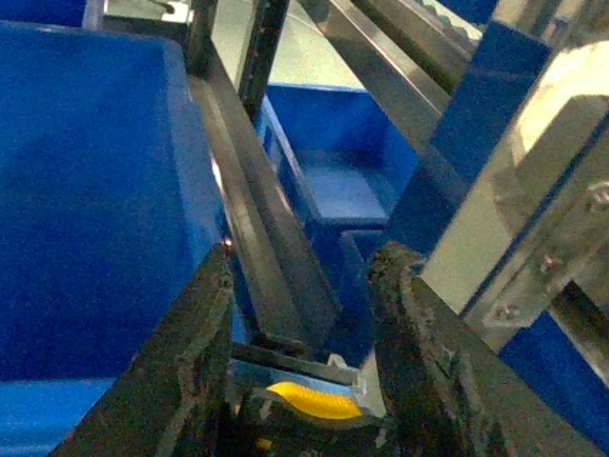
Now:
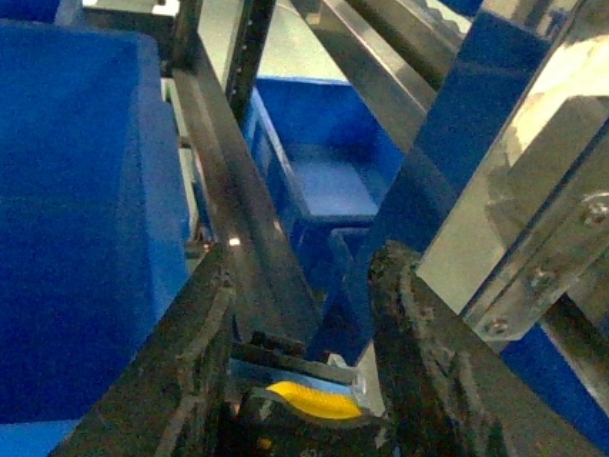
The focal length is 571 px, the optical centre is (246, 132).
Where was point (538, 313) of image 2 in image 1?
[546, 299]
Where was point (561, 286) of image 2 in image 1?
[568, 272]
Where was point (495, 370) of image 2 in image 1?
on the gripper
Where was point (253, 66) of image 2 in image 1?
[264, 72]
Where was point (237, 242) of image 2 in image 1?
[253, 240]
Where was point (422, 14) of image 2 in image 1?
[433, 21]
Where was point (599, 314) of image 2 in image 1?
[605, 300]
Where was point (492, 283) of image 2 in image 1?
[503, 269]
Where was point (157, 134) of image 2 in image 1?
[186, 134]
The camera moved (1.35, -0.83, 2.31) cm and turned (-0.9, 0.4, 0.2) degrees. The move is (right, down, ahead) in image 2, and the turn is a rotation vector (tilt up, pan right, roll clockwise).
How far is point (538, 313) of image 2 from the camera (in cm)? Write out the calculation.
In image 1: (546, 299)
Lens distortion: small
Corrected for the turn = (546, 299) rotated by (0.9, -0.4, -0.2) degrees = (540, 288)
Disparity in y = 288 - 313 = -25 px
Pixels from centre = 288 - 132 = 156 px
Depth = (focal length * move down - pixels from centre * move ahead) / disparity = (571 * (-0.83) - 156 * 2.31) / (-25) = (-473.93 - 360.36) / (-25) = -834.29 / (-25) = 33.4 cm
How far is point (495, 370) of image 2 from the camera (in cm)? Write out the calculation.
In image 1: it moves with the camera, so can't triangulate
Depth ≈ 6.9 cm
